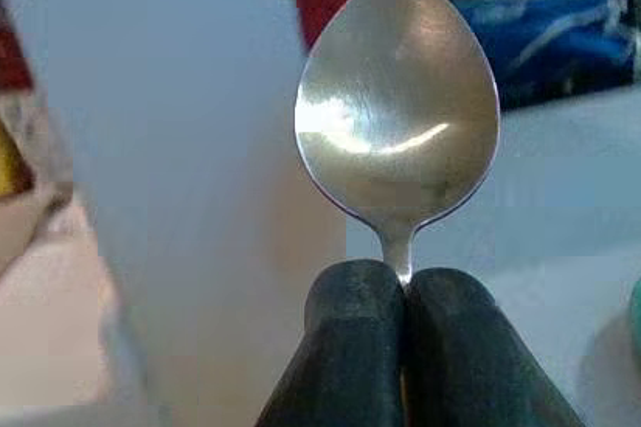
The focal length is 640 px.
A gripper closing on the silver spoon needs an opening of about 4.5 cm.
